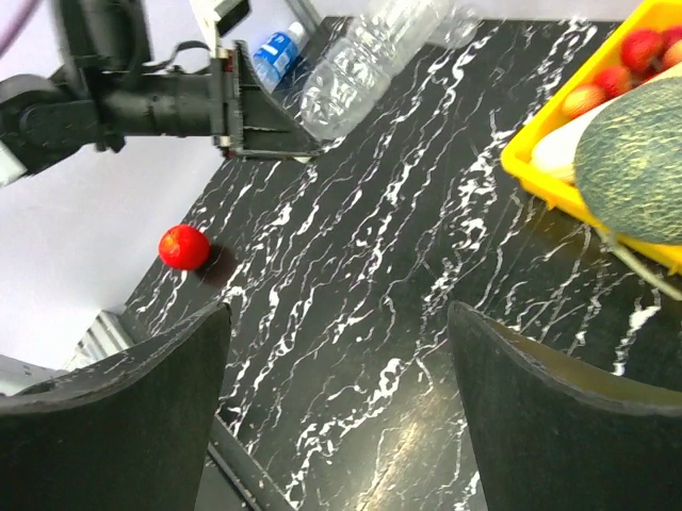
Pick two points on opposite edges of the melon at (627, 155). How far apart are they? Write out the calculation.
Actual size: about 10.0 cm
Edge pixels: (627, 94), (627, 235)
Apparent size = 235 - 94 = 141 px
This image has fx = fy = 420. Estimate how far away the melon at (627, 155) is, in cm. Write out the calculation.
Distance from the camera = focal length * actual size / apparent size = 420 * 10.0 / 141 = 29.8 cm
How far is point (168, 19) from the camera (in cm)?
69.8
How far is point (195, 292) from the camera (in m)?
0.70
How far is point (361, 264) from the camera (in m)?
0.55
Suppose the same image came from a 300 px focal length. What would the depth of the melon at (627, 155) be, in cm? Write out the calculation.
Distance from the camera = focal length * actual size / apparent size = 300 * 10.0 / 141 = 21.3 cm
